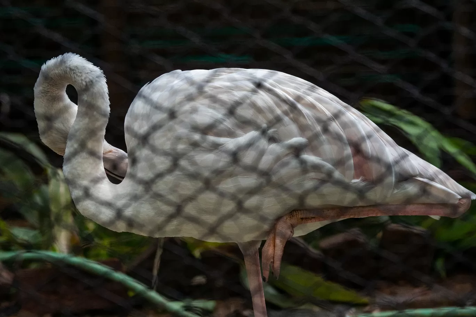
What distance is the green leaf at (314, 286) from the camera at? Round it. approximately 5 ft
